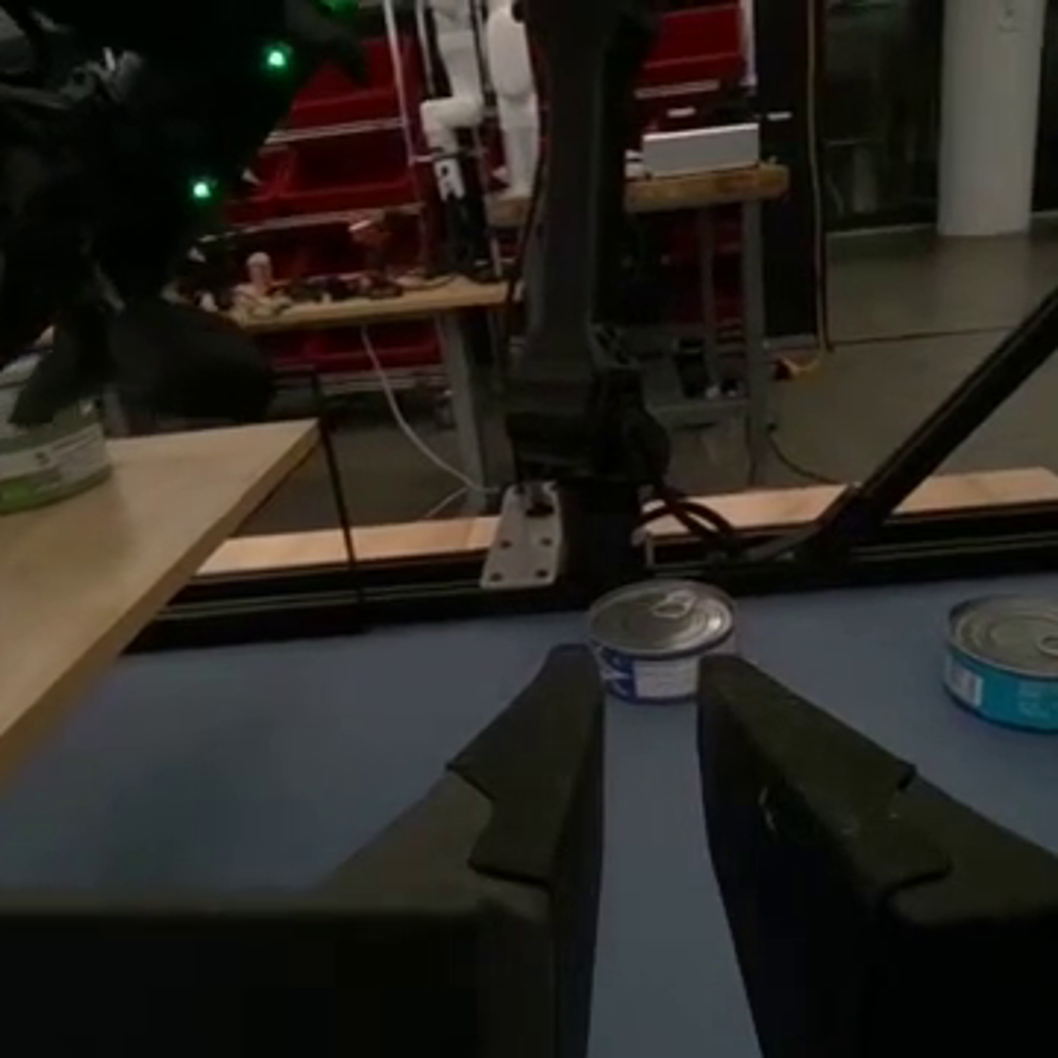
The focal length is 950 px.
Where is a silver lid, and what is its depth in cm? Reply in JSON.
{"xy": [659, 618], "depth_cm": 54.5}
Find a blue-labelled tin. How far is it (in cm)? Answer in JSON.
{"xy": [1035, 648], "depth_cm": 47.0}
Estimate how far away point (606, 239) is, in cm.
58.1
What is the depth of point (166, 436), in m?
0.582
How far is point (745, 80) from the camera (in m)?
3.397
